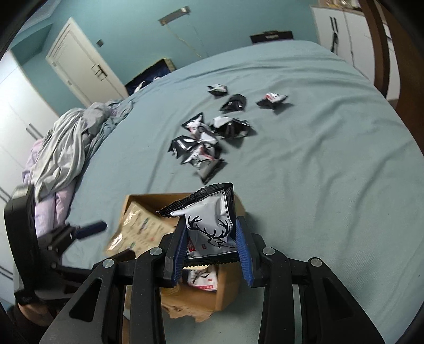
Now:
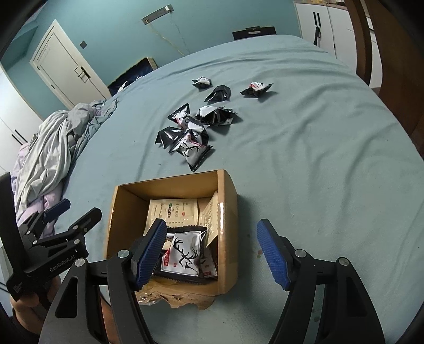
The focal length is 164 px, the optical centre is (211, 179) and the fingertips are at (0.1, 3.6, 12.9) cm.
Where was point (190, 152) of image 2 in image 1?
[202, 165]
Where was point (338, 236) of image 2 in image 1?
[340, 261]
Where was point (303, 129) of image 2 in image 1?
[318, 147]
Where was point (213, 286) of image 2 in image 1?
[212, 301]
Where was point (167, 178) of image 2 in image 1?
[176, 193]
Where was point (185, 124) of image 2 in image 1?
[198, 134]
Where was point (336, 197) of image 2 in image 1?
[344, 223]
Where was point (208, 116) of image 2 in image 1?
[222, 127]
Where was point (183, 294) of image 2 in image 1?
[183, 306]
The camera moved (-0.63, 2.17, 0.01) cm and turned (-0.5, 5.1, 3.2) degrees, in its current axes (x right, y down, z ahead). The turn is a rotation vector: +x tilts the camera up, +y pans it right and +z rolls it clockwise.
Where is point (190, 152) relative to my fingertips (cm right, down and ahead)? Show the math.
Same point in image 1: (202, 165)
Lens distortion: too large to triangulate
Depth: about 27.1 cm
Right of the camera = (x - centre x) * depth / focal length = (190 - 211) * 27.1 / 164 = -3.5 cm
Down from the camera = (y - centre y) * depth / focal length = (152 - 179) * 27.1 / 164 = -4.5 cm
Offset = (right, down, depth) - fingertips = (-3.5, -4.5, 27.1) - (0.1, 3.6, 12.9) = (-3.6, -8.1, 14.2) cm
Between the fingers? no
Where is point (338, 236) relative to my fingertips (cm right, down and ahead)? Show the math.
Same point in image 1: (340, 261)
Lens distortion: too large to triangulate
Depth: about 15.2 cm
Right of the camera: about 16.1 cm
Down from the camera: about 7.3 cm
Offset = (right, down, depth) - fingertips = (16.1, 7.3, 15.2) - (0.1, 3.6, 12.9) = (16.0, 3.7, 2.3) cm
Between the fingers? no
